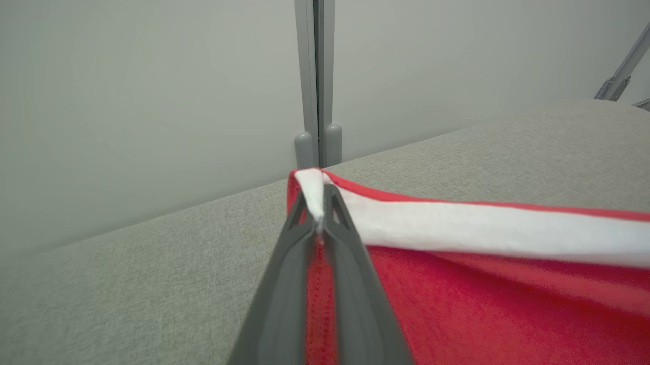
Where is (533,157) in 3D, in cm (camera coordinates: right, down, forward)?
(20.3, -1.7, 23.4)

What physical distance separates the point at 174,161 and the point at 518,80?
31.06 inches

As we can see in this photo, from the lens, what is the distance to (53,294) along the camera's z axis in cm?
15.4

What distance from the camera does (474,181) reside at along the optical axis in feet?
0.691

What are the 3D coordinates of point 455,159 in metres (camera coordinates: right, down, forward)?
(0.127, -0.015, 0.240)

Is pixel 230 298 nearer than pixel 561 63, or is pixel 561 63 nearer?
pixel 230 298

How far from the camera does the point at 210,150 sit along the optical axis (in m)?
0.448

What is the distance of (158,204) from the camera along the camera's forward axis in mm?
477

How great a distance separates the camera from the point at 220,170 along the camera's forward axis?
18.78 inches

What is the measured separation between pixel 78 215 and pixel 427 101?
0.734 meters

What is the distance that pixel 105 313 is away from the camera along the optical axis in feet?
0.466

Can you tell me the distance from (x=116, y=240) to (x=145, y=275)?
0.184 feet

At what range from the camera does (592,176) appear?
0.210 m

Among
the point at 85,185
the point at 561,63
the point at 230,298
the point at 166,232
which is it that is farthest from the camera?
the point at 561,63

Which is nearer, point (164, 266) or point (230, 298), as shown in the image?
point (230, 298)

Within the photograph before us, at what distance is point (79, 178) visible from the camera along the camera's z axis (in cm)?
40.0

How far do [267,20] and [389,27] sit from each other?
210 millimetres

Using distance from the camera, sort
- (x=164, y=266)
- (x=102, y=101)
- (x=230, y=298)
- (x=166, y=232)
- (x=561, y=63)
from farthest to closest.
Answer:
(x=561, y=63) → (x=102, y=101) → (x=166, y=232) → (x=164, y=266) → (x=230, y=298)

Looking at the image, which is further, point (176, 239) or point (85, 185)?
point (85, 185)

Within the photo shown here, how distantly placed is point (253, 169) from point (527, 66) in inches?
26.79

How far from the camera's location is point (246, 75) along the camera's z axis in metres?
0.392

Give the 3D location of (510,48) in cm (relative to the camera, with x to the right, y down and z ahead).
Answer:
(41.2, -28.1, 53.3)

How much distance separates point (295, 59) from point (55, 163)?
0.416 metres
